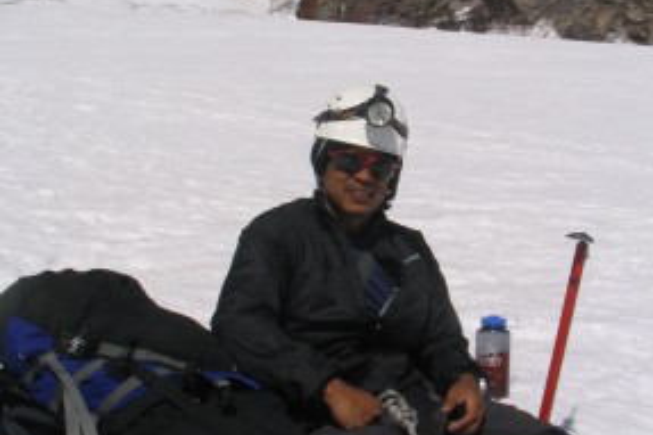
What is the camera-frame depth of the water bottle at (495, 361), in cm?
386.3
